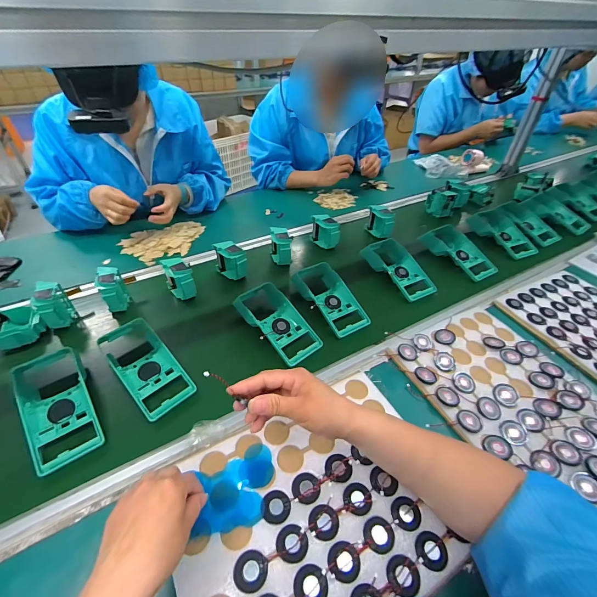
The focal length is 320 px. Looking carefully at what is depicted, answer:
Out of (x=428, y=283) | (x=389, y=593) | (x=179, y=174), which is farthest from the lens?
(x=179, y=174)

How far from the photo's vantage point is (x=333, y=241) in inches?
32.48

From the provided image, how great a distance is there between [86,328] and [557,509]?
29.79 inches

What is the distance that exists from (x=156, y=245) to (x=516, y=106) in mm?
1974

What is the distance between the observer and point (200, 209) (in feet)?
3.136

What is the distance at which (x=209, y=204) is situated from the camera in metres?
0.961

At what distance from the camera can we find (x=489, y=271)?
0.763 m

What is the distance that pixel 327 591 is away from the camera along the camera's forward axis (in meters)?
0.317

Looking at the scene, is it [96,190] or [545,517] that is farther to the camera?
[96,190]

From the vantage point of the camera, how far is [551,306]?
669 mm

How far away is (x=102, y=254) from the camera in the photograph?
2.772 feet

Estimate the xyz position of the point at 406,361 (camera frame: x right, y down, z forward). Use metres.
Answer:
(0.191, 0.111, 0.555)

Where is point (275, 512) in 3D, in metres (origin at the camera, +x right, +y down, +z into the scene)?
(-0.026, 0.247, 0.363)

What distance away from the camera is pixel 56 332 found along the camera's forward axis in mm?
598

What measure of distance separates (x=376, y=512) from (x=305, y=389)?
18.0cm

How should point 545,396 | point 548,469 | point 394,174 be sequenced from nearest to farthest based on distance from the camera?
point 548,469 → point 545,396 → point 394,174

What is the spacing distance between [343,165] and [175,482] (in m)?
0.975

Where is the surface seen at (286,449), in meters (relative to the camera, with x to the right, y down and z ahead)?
(-0.016, 0.200, 0.419)

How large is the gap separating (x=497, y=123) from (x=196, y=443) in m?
1.959

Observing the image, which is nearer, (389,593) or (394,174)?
(389,593)

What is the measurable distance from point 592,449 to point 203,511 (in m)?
0.529

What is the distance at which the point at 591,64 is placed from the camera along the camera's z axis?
1788 millimetres

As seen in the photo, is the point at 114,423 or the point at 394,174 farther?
the point at 394,174
